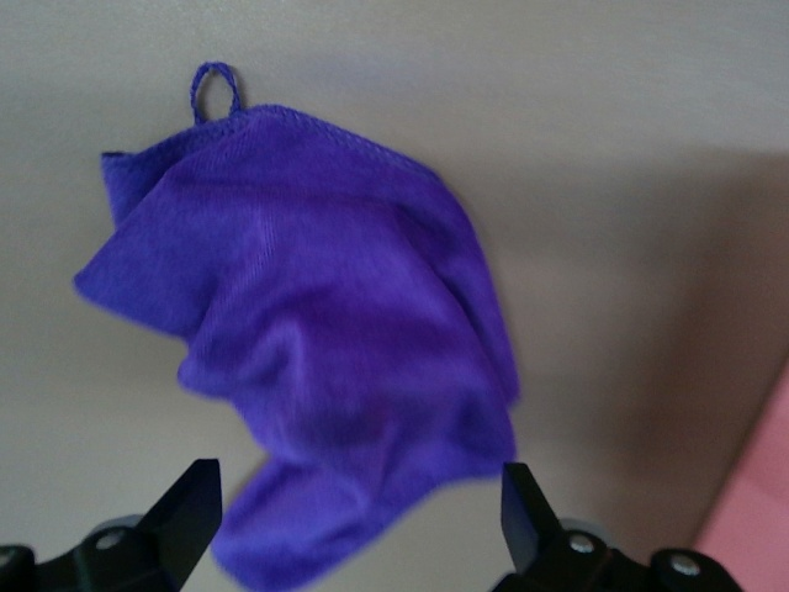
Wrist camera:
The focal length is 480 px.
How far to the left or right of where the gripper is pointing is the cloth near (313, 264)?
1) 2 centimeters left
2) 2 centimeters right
1)
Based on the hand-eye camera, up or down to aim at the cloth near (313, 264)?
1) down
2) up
2)
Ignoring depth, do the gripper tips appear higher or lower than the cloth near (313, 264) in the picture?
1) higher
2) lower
2)
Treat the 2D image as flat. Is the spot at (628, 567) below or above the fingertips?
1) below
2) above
1)
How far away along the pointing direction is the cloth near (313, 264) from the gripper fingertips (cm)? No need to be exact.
3 centimeters
